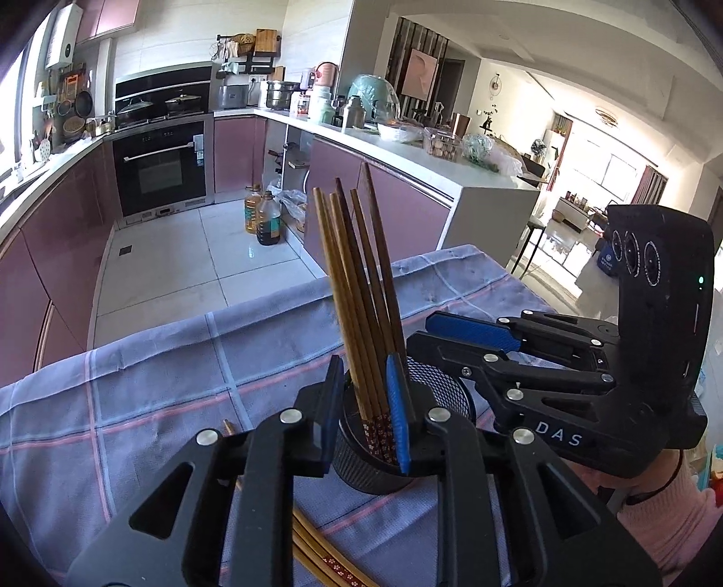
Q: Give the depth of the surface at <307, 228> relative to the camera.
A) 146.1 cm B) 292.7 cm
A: A
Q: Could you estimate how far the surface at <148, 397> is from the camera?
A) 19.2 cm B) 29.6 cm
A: A
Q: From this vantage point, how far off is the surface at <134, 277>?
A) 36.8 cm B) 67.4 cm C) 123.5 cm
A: C
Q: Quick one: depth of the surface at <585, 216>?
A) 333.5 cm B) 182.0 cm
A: A
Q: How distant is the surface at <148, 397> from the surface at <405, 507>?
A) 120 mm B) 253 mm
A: B
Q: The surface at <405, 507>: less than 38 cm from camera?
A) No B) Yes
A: B
